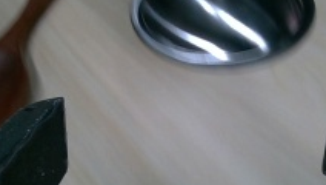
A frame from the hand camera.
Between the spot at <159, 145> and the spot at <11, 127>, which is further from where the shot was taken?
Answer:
The spot at <159, 145>.
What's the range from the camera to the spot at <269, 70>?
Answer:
~22.8 centimetres.
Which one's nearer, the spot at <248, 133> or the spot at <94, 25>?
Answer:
The spot at <248, 133>.
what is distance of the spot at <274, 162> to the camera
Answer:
~18.6 centimetres.
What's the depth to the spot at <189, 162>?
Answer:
~19.0 centimetres.
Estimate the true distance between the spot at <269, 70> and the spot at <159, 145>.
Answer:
~9.3 centimetres.
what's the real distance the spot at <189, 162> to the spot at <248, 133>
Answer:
~4.0 centimetres.
